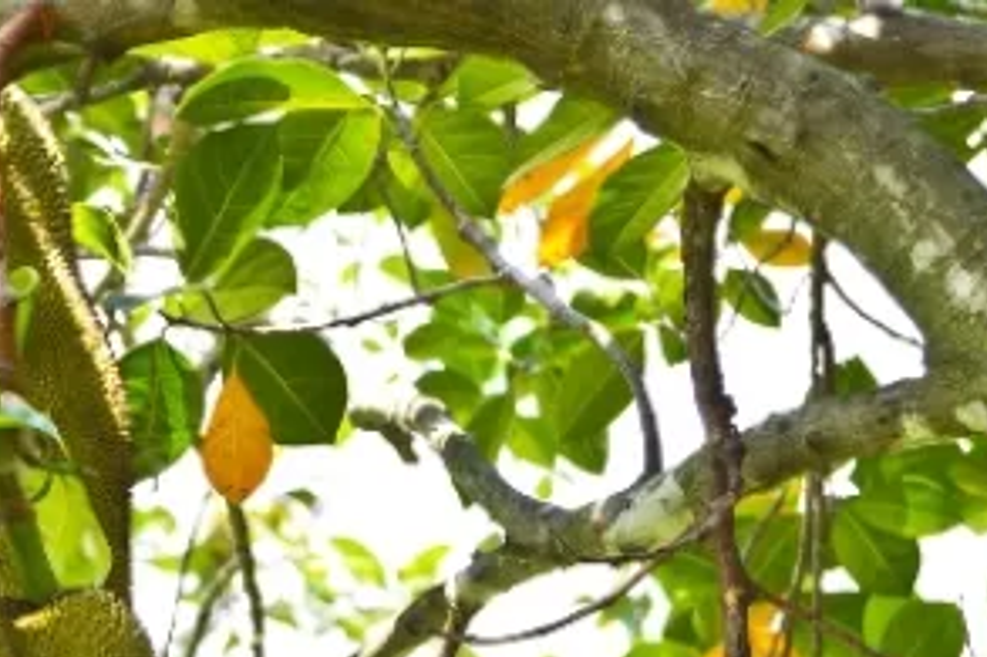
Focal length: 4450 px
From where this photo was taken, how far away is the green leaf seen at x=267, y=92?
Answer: Approximately 9.2 ft
